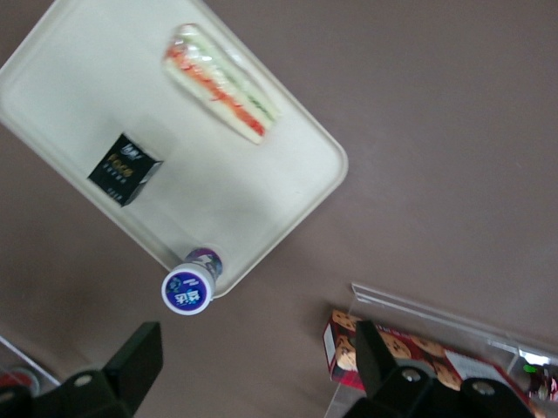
**Question:** What's the z-distance of the tray at pixel (218, 192) from the camera in inches?
**Answer:** 16.8 inches

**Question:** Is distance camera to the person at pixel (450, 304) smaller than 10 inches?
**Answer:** no person in view

